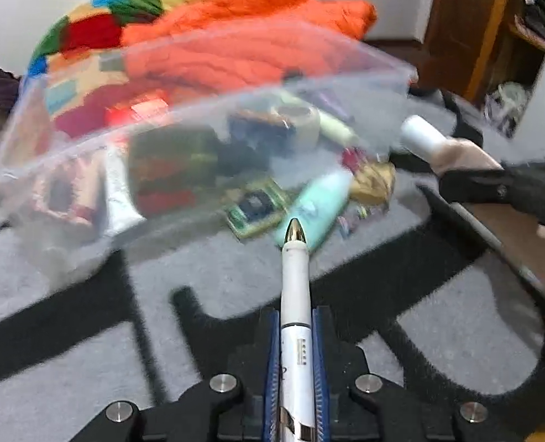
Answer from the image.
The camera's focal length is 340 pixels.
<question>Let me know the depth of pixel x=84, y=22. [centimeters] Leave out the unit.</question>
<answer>62.5</answer>
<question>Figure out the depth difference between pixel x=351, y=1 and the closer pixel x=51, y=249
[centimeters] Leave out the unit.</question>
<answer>39.3</answer>
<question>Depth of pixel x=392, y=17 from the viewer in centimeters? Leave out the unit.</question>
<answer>197.8</answer>
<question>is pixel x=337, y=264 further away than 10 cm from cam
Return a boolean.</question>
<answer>true</answer>
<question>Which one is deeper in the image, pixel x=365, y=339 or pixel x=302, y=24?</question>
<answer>pixel x=302, y=24</answer>
